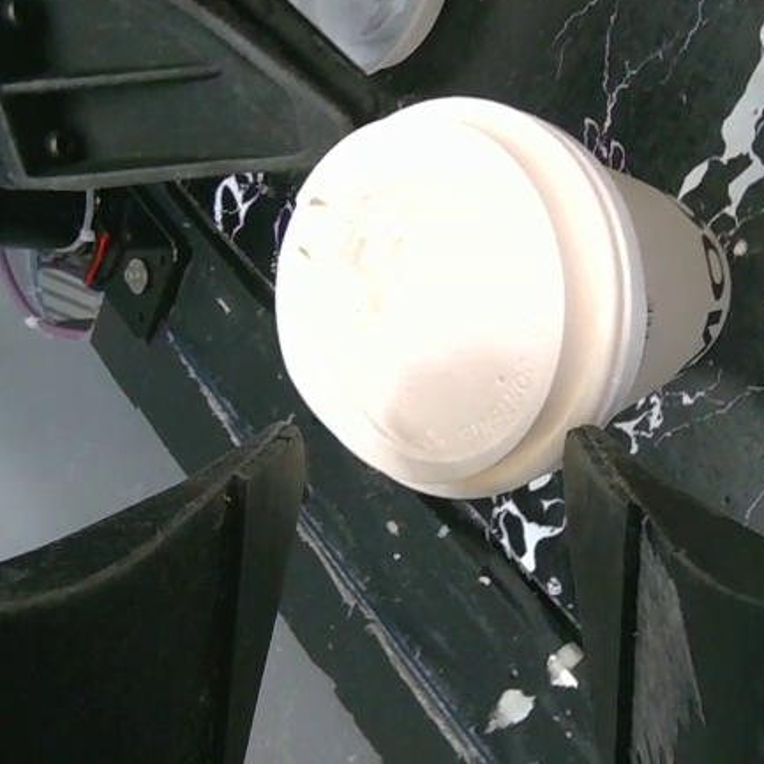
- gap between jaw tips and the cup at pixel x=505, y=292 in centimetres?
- 3.2 cm.
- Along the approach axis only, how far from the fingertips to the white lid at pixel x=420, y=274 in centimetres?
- 3.4 cm.
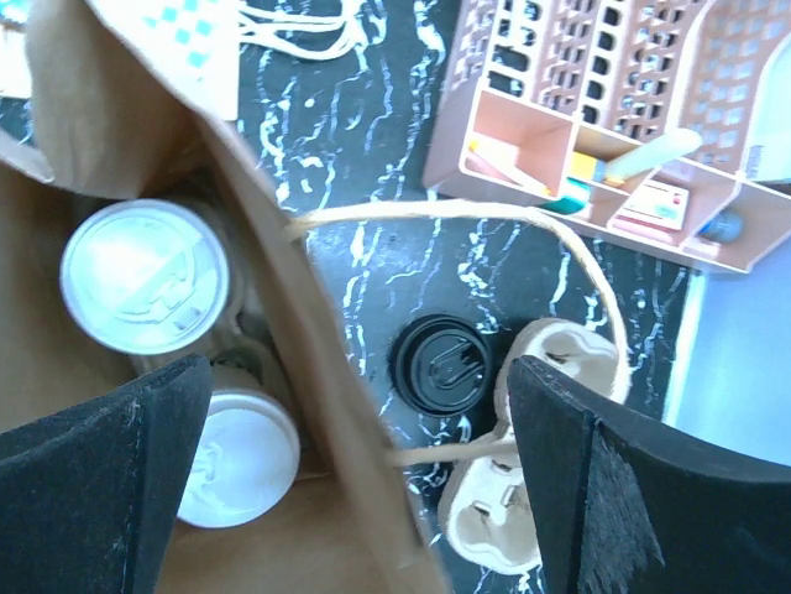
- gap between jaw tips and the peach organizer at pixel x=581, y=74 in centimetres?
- 40.5 cm.
